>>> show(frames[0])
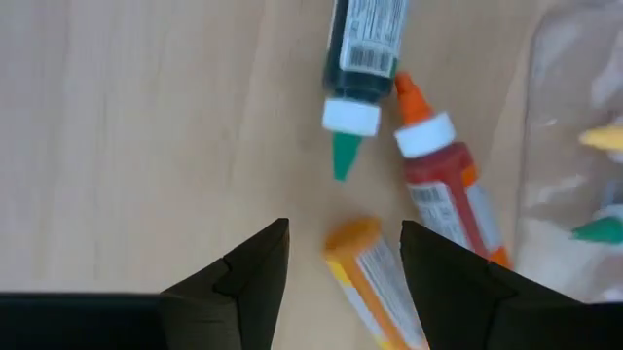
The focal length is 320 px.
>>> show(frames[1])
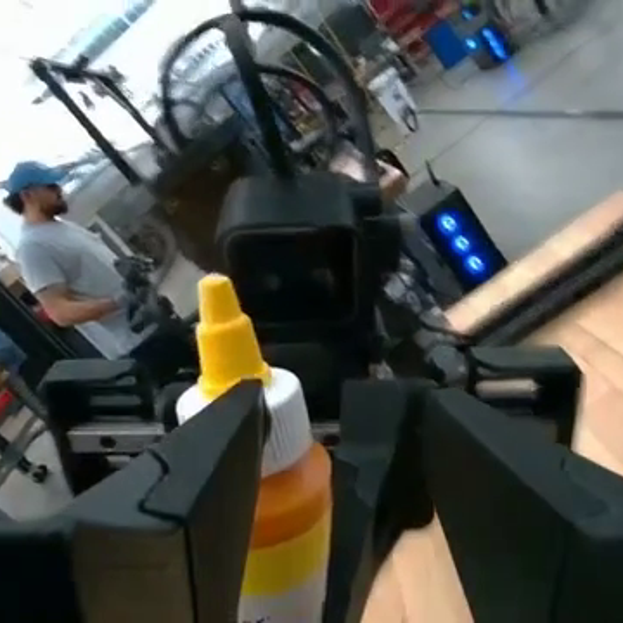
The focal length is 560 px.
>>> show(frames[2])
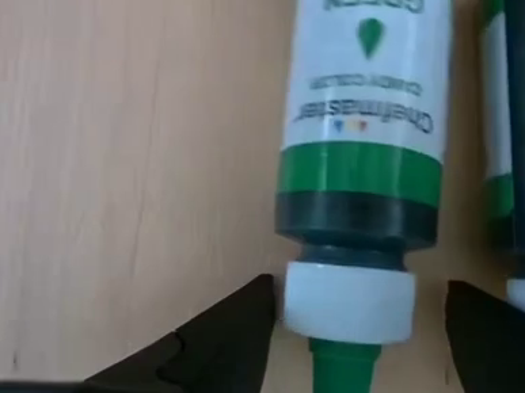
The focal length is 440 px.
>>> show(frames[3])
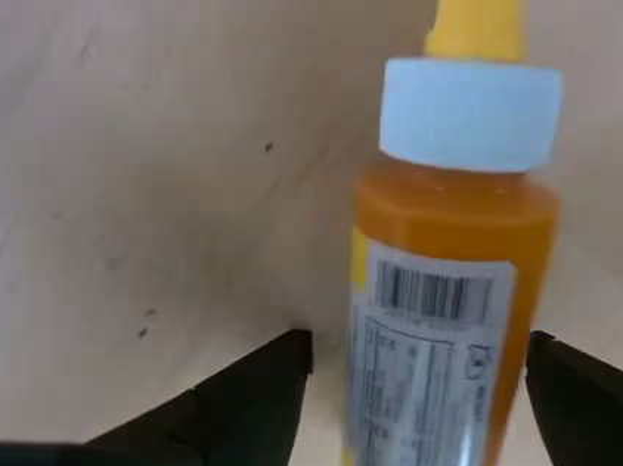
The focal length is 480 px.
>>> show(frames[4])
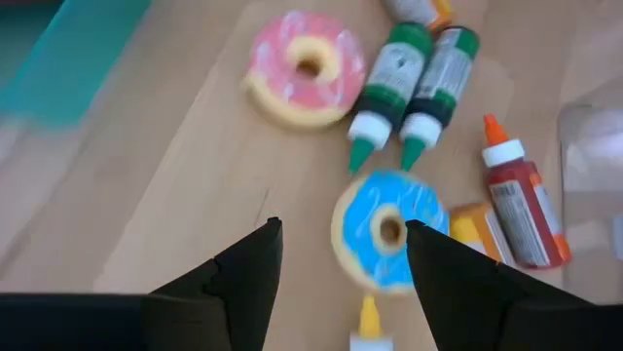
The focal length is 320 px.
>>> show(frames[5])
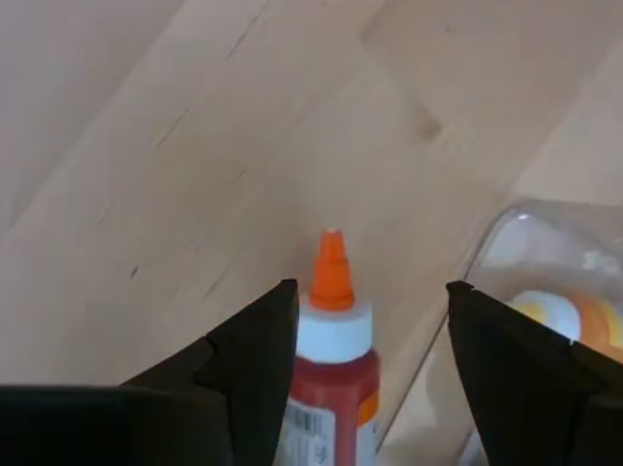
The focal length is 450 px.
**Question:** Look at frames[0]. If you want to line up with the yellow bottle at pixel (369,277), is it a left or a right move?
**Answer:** Right.

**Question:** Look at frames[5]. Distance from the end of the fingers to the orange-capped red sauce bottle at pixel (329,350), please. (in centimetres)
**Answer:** It measures 4 cm.

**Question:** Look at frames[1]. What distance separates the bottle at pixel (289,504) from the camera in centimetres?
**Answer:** Estimated at 11 cm.

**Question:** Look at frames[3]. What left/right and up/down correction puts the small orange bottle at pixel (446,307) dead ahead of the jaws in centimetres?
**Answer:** Adjust 0 cm right and 2 cm up.

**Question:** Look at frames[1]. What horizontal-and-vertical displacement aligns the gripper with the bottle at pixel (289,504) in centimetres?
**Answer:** 1 cm left and 2 cm down.

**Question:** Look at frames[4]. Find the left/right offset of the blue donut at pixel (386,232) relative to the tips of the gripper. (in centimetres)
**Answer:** 4 cm right, approximately.

